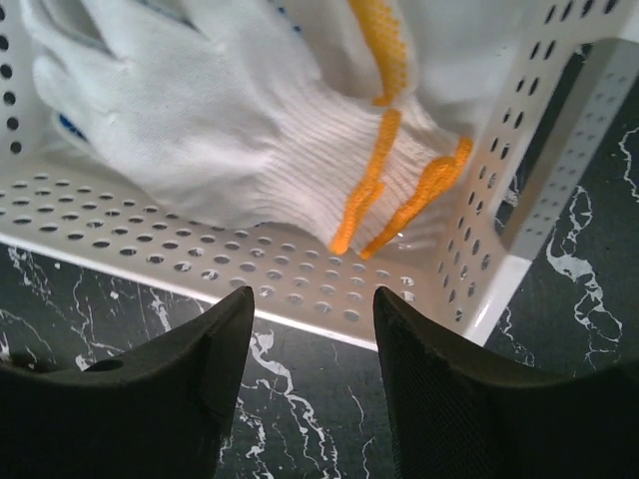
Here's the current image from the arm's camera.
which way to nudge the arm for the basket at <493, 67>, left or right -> Right
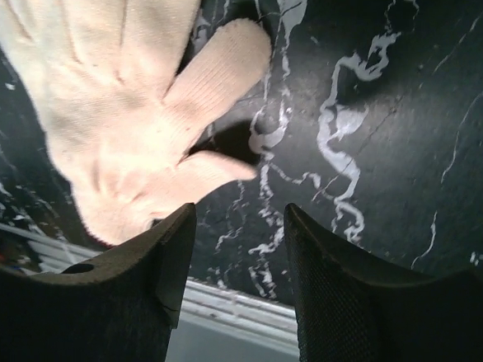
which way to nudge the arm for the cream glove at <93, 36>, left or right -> Left
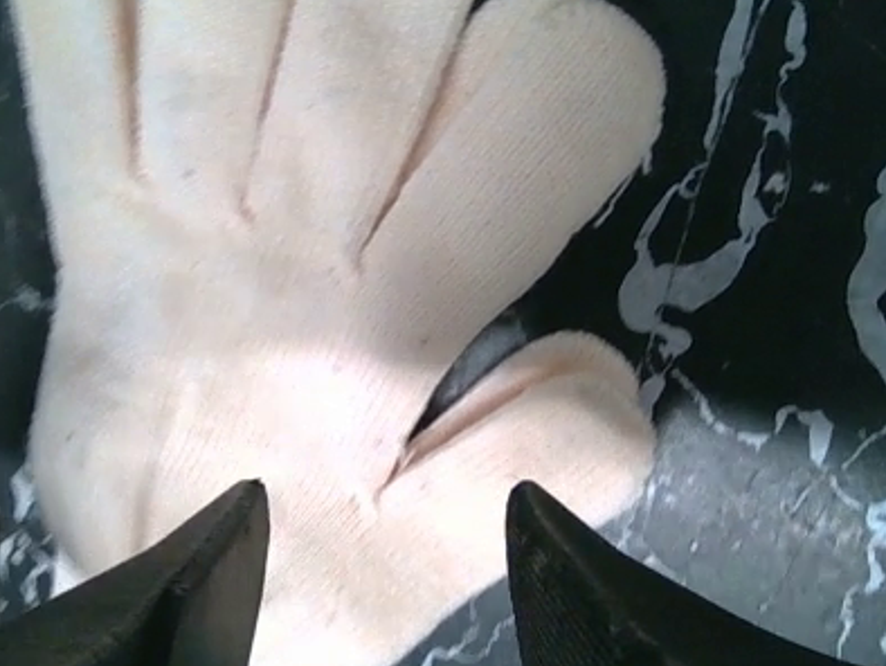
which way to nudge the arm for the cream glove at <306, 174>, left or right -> Left
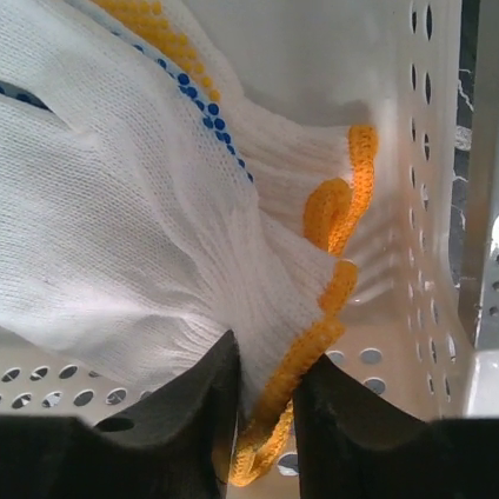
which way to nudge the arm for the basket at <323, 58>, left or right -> Right
